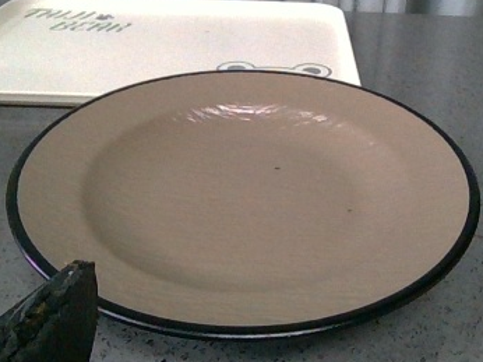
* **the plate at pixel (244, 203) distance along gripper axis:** 17.1 cm
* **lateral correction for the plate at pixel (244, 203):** left
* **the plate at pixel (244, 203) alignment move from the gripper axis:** left by 2.0 cm; down by 10.4 cm
